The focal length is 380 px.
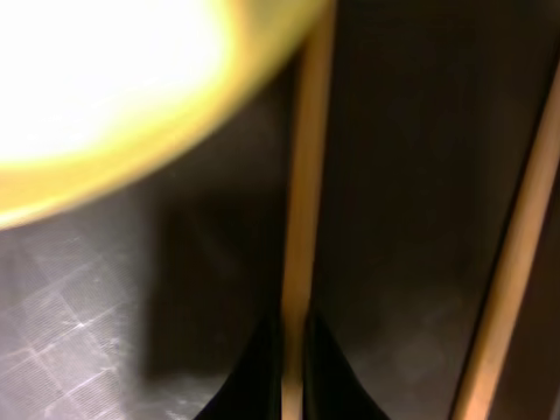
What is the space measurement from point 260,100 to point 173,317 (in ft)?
0.193

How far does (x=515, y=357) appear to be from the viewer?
11.0 centimetres

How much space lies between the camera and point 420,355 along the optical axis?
106mm

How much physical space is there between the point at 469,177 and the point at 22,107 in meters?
0.112

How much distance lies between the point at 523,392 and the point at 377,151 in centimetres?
8.5

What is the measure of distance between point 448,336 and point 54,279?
4.15 inches

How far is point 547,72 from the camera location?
0.340 ft

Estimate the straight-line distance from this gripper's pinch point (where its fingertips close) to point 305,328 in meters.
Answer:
0.007

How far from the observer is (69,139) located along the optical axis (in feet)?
0.283

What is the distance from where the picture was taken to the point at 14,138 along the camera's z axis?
8.4cm

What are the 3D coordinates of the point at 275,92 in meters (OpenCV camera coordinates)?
(-0.001, -0.029, 0.094)

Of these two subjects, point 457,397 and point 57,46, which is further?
point 457,397

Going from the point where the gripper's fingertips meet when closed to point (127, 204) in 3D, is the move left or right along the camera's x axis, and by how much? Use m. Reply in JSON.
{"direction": "left", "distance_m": 0.038}

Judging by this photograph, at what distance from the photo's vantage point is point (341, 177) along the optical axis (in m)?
0.098

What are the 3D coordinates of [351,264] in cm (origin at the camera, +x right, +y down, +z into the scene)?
(1.9, 1.4, 10.1)

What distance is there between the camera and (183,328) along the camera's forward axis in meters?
0.097

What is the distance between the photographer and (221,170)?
9.4cm

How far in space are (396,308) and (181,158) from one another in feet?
0.229

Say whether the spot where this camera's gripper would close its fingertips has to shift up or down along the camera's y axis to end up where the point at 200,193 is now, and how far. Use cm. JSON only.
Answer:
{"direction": "up", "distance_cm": 3.9}

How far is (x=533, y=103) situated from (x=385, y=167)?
1.85 inches

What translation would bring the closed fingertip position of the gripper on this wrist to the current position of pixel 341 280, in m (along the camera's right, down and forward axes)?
(0.016, -0.016, 0.006)

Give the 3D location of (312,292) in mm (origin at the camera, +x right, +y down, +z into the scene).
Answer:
(9, 22, 100)

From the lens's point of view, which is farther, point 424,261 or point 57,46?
point 424,261

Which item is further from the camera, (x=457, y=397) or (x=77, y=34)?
(x=457, y=397)

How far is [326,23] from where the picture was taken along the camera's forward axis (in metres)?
0.093
